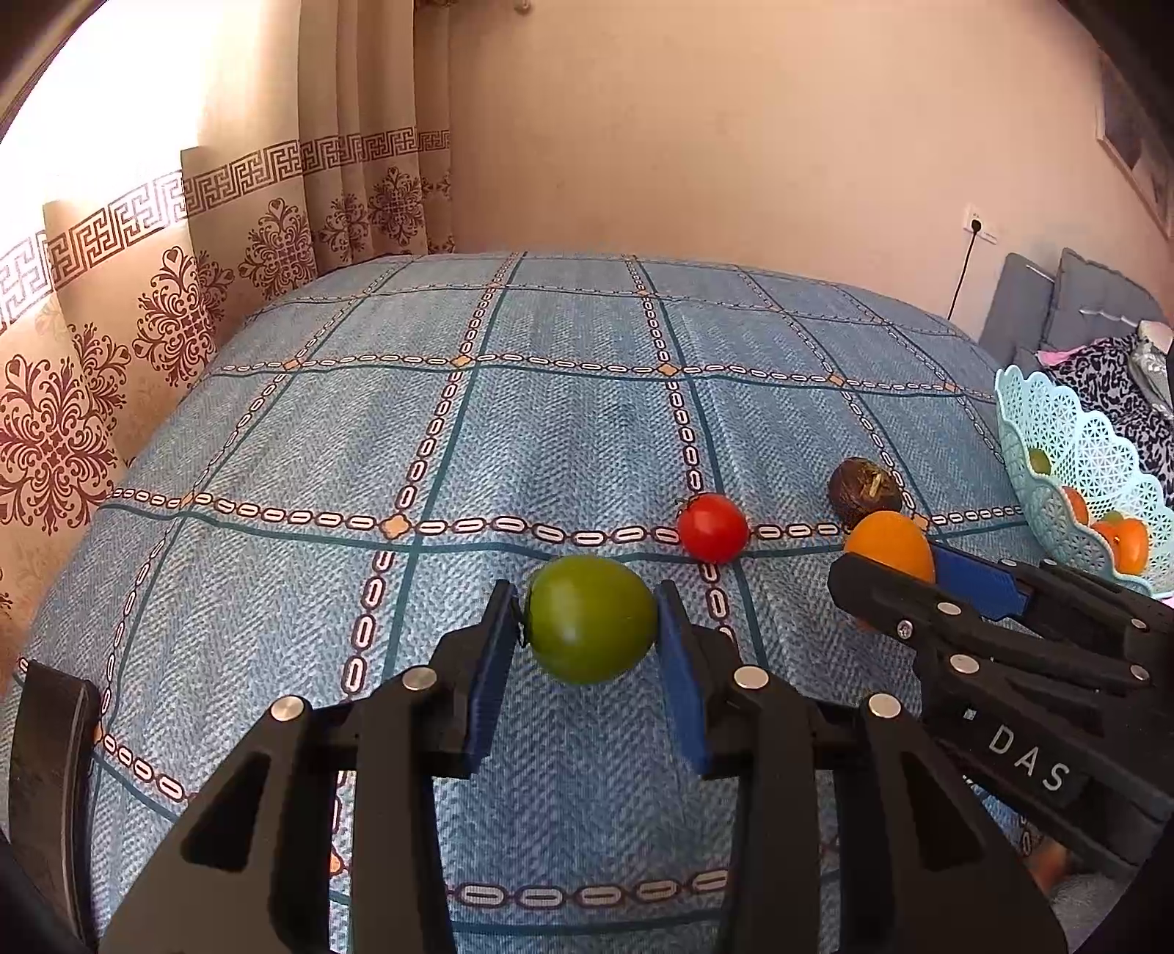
If the camera had to face the dark brown fruit near (862,488) squarely, which way would it rotate, right or left? Return JSON.
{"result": "right"}
To increase the gap between the dark brown fruit near (862,488) and the green fruit near (588,610) by moving only the dark brown fruit near (862,488), do I sweep it left or right in the image? Return JSON.
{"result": "right"}
